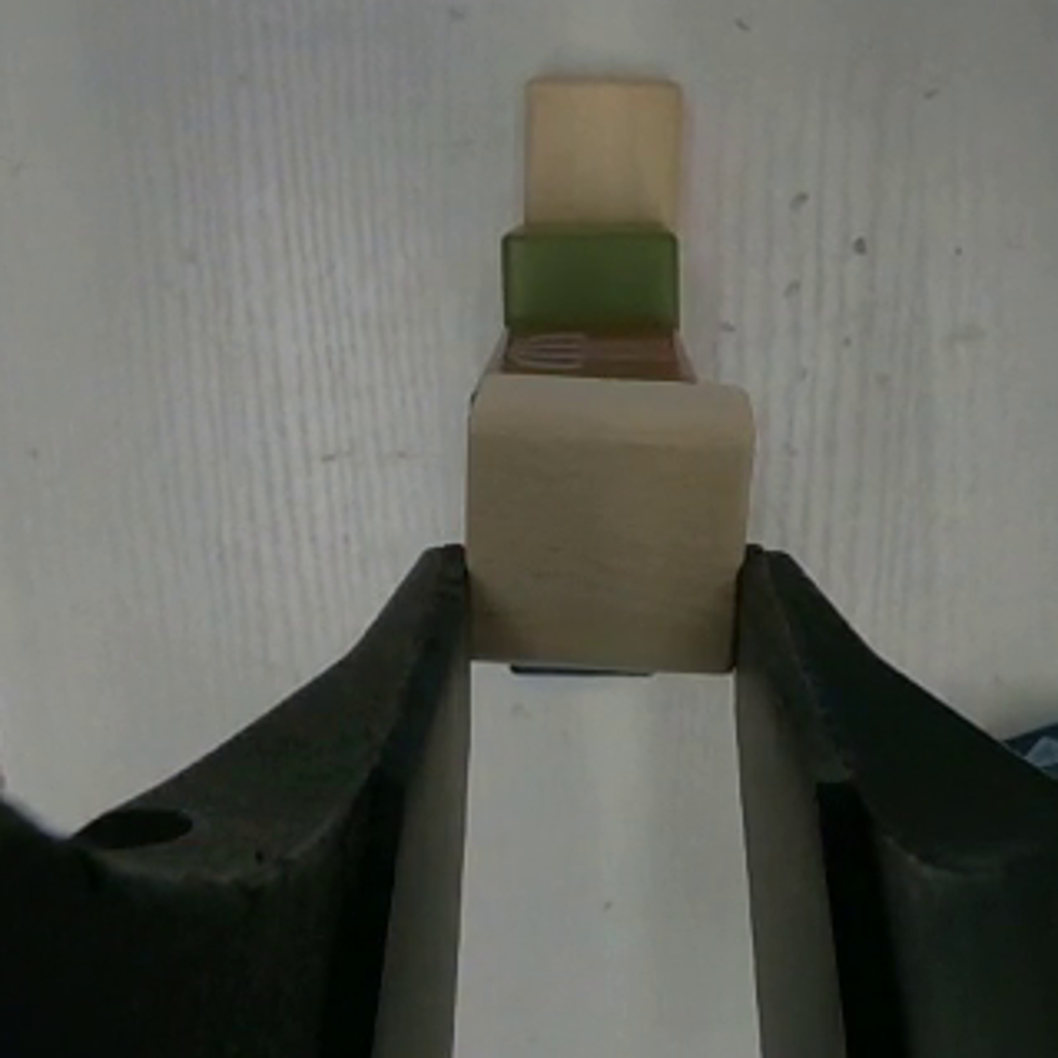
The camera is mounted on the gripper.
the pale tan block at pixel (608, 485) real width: 1.1 inches
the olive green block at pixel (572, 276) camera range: 8.3 inches
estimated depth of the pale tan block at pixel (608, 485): 5.3 inches
